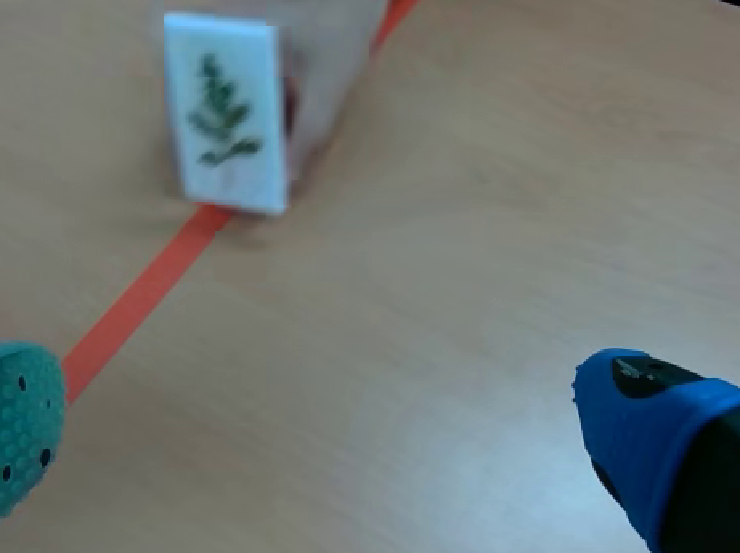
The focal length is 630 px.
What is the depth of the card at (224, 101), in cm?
31.3
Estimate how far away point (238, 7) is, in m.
0.464
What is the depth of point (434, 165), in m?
0.396
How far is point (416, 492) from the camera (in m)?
0.294
